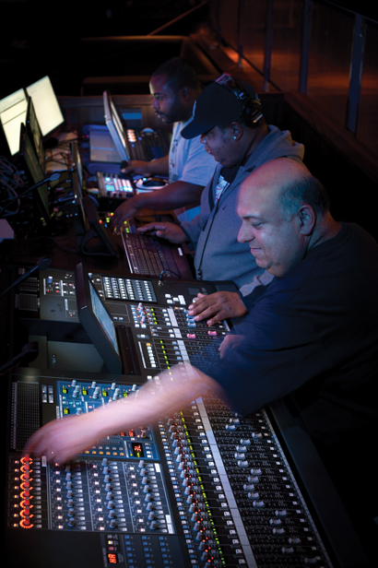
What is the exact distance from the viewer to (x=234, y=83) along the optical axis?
2400 mm

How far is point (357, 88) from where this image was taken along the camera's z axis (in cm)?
361

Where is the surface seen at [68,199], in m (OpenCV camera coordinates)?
(-0.69, -0.48, 3.20)

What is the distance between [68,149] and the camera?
162 inches

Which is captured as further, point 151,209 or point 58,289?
point 151,209

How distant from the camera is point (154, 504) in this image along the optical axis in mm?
1241

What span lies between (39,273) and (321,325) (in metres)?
1.12

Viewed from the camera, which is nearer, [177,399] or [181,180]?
[177,399]

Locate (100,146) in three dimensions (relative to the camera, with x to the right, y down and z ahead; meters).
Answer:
(-0.66, -1.03, 4.16)

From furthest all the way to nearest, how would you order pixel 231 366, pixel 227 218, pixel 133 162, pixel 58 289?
pixel 133 162 → pixel 227 218 → pixel 58 289 → pixel 231 366

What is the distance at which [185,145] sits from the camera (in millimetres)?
3412

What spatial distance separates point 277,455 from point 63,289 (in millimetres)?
992

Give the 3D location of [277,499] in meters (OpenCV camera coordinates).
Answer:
(0.21, 0.51, 1.32)

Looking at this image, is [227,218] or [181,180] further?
[181,180]

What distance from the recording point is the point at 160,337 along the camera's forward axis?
1.86m

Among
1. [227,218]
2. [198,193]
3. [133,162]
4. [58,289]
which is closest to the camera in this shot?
[58,289]

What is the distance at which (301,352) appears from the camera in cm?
140

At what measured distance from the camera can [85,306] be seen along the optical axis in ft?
4.79

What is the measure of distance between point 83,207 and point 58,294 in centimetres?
84

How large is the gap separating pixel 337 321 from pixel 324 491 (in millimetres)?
420

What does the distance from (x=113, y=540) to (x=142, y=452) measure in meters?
0.27

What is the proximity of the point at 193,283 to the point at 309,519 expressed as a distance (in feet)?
3.71

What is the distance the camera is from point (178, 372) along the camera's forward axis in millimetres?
1666
